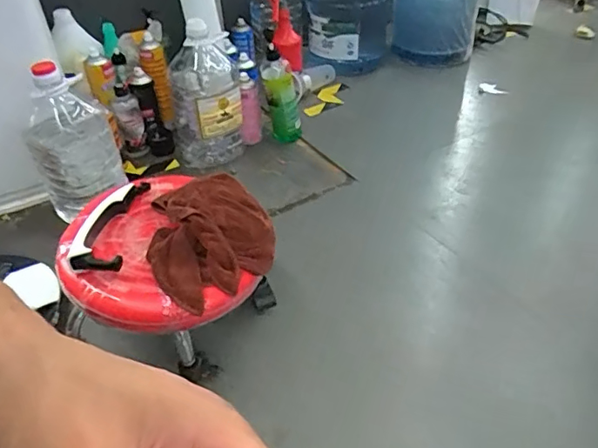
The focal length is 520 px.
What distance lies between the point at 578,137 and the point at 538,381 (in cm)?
81.6

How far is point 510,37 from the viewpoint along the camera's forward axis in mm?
1877

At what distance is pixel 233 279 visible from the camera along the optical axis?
74.6 cm

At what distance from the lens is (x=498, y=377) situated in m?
0.79

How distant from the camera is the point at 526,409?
74.3 centimetres

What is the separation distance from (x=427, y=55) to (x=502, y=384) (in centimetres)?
125.8

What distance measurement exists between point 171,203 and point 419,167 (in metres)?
0.70

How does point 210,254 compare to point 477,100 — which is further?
point 477,100

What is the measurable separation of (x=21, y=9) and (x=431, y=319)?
97.7cm

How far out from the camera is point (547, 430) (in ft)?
2.36

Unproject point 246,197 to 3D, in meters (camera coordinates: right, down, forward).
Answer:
(-0.082, -0.043, 0.826)

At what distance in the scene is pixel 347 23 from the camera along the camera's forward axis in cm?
157.0

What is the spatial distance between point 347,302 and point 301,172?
1.299ft

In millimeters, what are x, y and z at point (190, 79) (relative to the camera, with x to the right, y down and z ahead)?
(-260, -346, 1250)

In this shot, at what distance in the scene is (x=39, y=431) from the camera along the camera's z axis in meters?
0.18

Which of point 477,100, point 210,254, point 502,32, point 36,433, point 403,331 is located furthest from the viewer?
point 502,32

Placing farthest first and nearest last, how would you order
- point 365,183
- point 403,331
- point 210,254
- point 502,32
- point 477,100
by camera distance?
point 502,32, point 477,100, point 365,183, point 403,331, point 210,254

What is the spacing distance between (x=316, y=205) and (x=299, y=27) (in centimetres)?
76.1

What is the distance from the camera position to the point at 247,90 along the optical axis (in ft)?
4.28

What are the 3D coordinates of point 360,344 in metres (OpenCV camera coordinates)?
(0.104, 0.201, 0.875)

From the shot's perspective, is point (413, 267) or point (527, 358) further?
point (413, 267)

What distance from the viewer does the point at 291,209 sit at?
3.913 ft
